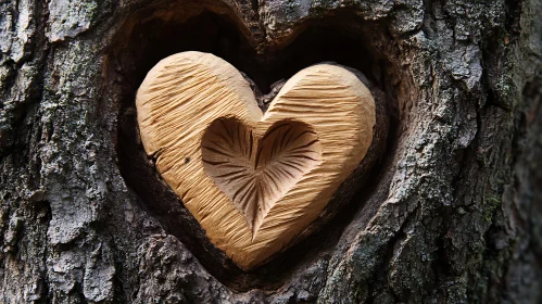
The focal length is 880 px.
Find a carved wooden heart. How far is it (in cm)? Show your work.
Location: (253, 148)
Opposite edges: (140, 128), (357, 163)
Apparent size = √((357 - 140)² + (163 - 128)²) = 220 px
Actual size ≈ 14.0 cm
Depth = focal length · actual size / apparent size = 880 · 14.0 / 220 = 56.0 cm
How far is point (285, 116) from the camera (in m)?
0.555
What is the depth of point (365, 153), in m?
0.560
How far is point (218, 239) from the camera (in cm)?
56.1
